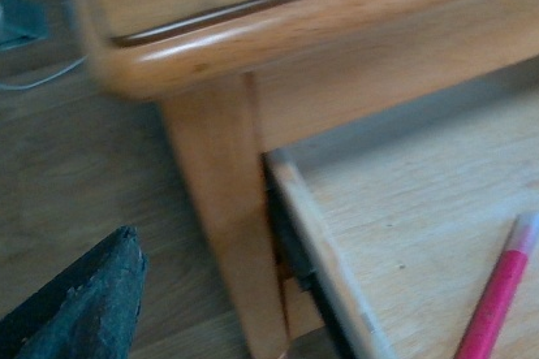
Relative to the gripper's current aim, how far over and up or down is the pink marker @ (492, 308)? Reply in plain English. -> In the wrist camera view, aligning the jaws with the pink marker @ (492, 308) takes a move of 10.9 cm right and 17.7 cm down.
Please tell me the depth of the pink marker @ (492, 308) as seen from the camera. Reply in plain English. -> The range from the camera to the pink marker @ (492, 308) is 31.6 cm.
